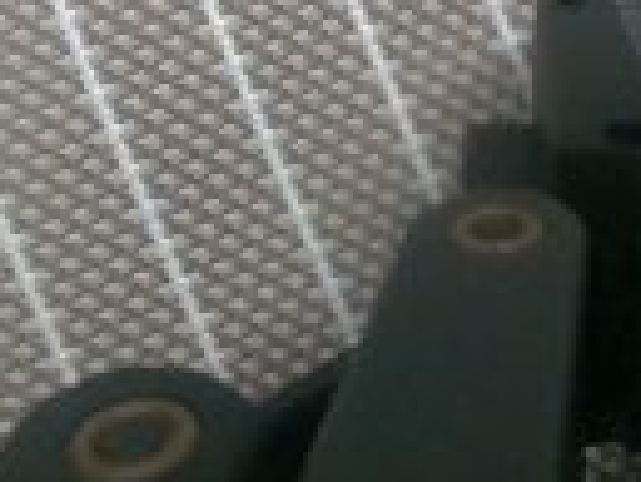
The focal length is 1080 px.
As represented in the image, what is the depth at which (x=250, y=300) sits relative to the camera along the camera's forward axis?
0.346 feet

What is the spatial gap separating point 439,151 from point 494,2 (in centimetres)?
1.6

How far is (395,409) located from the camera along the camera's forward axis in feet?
0.207

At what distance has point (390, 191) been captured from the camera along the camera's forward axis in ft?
0.342

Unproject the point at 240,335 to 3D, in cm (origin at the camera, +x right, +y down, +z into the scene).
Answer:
(-0.7, 0.9, 10.6)

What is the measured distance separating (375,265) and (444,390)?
4.1cm

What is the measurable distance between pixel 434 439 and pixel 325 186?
0.156 ft

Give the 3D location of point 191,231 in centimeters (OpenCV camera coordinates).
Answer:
(-1.1, -0.1, 10.6)

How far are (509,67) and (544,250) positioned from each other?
0.034m

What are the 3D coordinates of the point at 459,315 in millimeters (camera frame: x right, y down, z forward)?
(9, 5, 69)

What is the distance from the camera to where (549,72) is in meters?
0.087

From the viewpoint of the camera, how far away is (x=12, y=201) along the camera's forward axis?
10.7 cm

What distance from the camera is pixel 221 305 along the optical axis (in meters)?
0.106

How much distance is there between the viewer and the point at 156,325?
106 millimetres

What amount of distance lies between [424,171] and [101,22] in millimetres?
33

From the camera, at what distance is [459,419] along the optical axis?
0.202 feet

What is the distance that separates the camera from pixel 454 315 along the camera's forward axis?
7.0 centimetres
